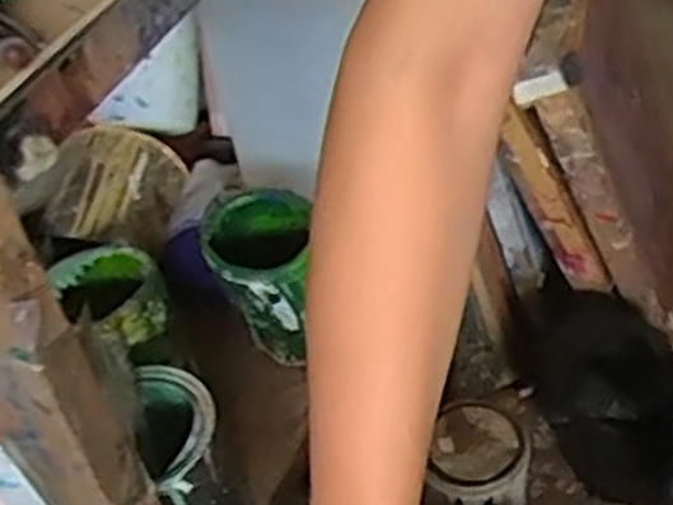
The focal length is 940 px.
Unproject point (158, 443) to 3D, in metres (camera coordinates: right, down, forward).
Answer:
(-0.138, 0.151, 0.773)

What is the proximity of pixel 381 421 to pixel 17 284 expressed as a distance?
8.21 inches

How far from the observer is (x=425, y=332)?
0.338 metres

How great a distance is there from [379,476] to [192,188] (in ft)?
2.158

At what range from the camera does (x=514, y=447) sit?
34.94 inches

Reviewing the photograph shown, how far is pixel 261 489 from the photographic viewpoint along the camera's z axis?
2.543ft

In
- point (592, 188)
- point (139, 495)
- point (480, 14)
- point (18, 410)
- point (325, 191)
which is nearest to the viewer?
point (480, 14)

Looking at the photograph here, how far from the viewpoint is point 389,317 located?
1.094ft

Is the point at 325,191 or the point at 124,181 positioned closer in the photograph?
the point at 325,191

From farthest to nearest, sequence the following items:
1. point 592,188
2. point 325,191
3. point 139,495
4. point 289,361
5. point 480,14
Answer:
1. point 592,188
2. point 289,361
3. point 139,495
4. point 325,191
5. point 480,14

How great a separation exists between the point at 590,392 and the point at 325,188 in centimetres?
65.0

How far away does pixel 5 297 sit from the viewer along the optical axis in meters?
0.455

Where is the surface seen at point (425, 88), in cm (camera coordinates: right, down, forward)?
(3.0, -5.5, 31.6)

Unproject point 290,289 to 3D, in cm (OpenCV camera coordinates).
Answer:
(-3.5, 3.0, 77.0)

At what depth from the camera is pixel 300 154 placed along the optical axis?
967 millimetres

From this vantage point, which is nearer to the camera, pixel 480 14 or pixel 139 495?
pixel 480 14

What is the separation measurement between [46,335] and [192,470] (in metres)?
0.203

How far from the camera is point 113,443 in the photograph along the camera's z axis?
550 mm

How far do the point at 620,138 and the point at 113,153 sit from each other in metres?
0.532

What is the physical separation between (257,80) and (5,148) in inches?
19.65

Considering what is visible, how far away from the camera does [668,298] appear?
1056 mm

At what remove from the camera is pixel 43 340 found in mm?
486

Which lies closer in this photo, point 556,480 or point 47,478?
point 47,478
